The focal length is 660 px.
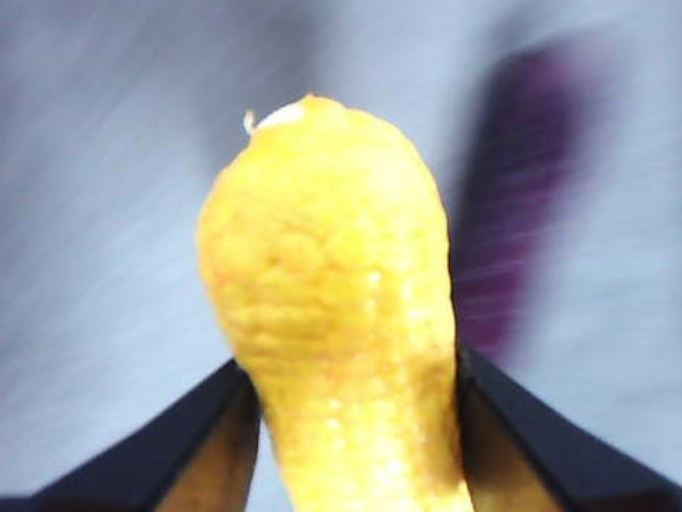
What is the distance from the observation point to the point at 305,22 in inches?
9.05

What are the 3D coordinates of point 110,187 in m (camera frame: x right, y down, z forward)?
(-0.073, -0.022, 0.214)

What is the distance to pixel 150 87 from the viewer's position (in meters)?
0.214

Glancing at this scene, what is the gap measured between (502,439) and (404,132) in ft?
0.501

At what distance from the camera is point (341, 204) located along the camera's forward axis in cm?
11.6

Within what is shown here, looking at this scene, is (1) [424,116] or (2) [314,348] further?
(1) [424,116]

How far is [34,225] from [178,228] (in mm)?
43

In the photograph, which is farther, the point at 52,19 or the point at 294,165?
the point at 52,19

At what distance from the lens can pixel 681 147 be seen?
0.977ft

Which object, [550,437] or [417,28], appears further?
[417,28]

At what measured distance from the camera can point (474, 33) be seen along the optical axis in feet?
0.840

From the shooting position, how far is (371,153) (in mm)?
120

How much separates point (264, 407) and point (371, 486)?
27 millimetres

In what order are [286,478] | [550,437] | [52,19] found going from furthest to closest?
[52,19] > [286,478] > [550,437]

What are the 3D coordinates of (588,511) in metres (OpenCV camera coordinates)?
(0.037, 0.038, 0.100)

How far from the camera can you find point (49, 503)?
0.093 m

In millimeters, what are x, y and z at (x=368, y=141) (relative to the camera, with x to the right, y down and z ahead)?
(5, -21, 122)

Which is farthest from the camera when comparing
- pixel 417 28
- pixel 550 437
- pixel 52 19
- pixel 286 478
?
pixel 417 28

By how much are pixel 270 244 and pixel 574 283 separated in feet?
0.691

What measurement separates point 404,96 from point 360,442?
0.153 metres

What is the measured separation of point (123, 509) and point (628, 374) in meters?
0.267

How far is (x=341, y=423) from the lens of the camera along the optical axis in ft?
0.436

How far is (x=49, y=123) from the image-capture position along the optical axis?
0.670ft
